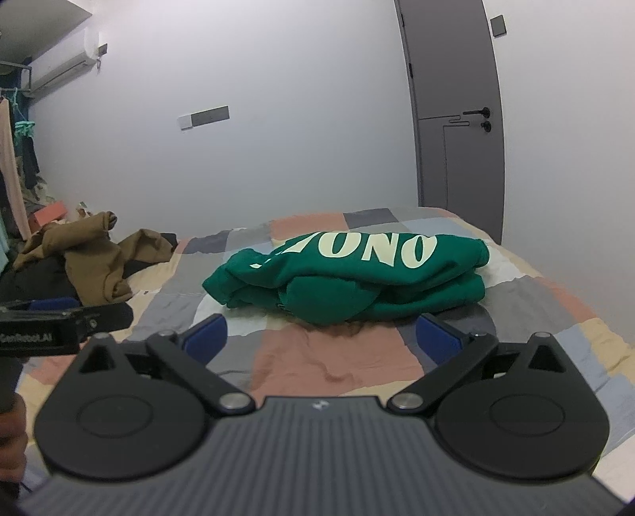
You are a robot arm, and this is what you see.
Depth order question: does the surface at (310, 149) come after the surface at (183, 369) going away from the camera? yes
Give me the depth of the surface at (158, 130). Around 1.85 m.
What depth does the camera see the surface at (390, 210) at? The depth is 1.12 m.
The surface at (491, 276) is less than 0.4 m from camera, true? no
What is the Euclidean distance between the surface at (183, 369) and the surface at (310, 149)? My estimate is 2.21 m.
I'm checking: the surface at (357, 143) further than 3 m from the camera? no
what is distance of the surface at (128, 229) to the camera About 2.03 m from the camera.
